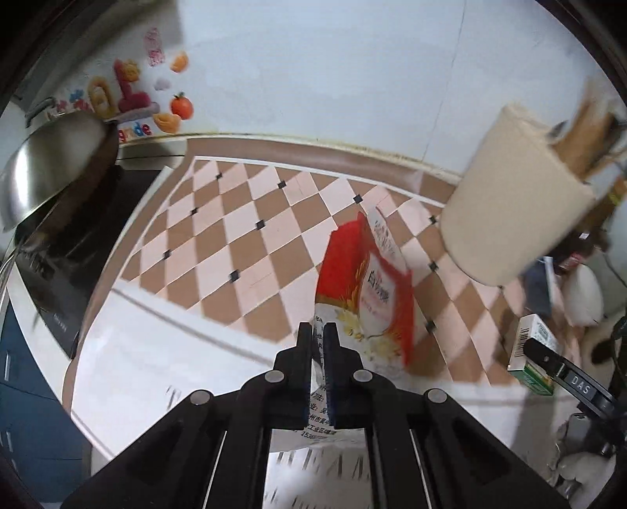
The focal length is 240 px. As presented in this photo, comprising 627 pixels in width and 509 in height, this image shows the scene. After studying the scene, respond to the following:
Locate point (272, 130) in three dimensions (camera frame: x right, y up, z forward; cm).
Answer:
(-8.5, 27.8, 42.8)

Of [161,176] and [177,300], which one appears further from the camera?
[161,176]

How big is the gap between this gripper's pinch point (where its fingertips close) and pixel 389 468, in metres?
0.093

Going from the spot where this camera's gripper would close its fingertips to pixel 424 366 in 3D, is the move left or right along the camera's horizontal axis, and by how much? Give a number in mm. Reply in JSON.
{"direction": "right", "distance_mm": 134}

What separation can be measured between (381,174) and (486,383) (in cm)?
39.0

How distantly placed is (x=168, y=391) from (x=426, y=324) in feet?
1.130

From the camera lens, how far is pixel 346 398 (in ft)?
0.239

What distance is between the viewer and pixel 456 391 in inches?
9.27

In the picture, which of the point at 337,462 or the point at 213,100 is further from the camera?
the point at 213,100

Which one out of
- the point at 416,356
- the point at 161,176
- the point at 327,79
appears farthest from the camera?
the point at 161,176

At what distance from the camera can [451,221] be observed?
0.320 meters

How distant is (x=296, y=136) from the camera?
1.413 ft

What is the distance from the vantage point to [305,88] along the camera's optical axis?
0.338 meters

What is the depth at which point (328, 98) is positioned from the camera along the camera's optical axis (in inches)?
13.65

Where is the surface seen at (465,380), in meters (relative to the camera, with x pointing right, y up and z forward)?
(0.194, -0.146, 0.241)

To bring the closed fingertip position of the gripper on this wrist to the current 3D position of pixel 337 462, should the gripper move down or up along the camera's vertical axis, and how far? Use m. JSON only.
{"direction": "down", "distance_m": 0.182}

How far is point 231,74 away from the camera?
0.323 metres

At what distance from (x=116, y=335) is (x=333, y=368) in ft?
1.201

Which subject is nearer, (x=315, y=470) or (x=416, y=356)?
(x=315, y=470)

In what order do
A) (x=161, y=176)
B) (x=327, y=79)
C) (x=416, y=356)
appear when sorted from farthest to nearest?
(x=161, y=176) → (x=327, y=79) → (x=416, y=356)

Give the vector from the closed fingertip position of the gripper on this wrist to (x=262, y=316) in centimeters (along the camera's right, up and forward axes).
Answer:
(-6.5, -2.7, 16.0)

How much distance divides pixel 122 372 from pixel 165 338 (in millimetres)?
99

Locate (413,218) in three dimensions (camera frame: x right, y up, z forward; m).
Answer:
(0.161, 0.079, 0.367)

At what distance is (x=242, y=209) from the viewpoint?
37.9 centimetres

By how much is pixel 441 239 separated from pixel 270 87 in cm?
40.0

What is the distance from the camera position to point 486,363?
0.816ft

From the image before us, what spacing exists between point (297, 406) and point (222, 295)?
263 millimetres
